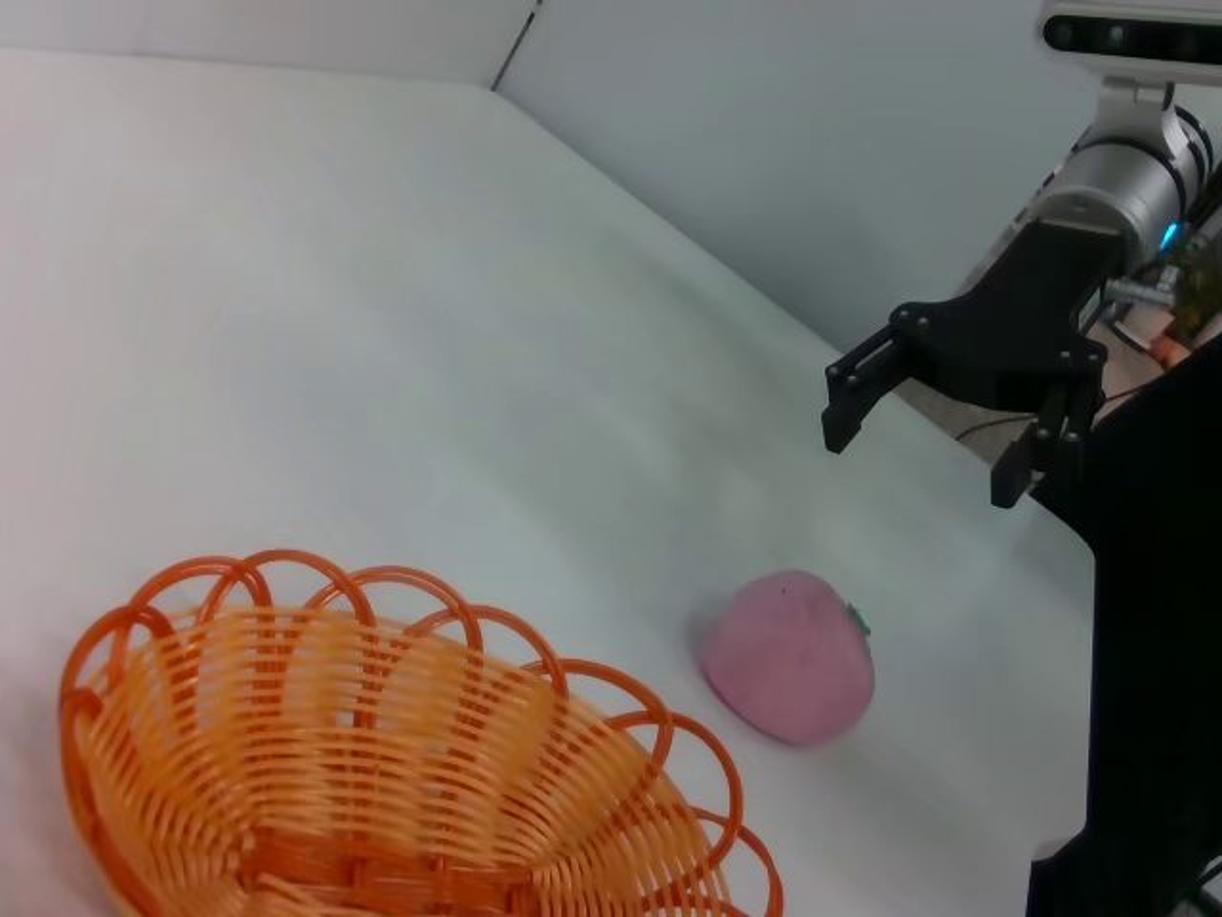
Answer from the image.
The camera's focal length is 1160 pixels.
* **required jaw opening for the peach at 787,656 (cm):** 5.7
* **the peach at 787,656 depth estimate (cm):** 40.0
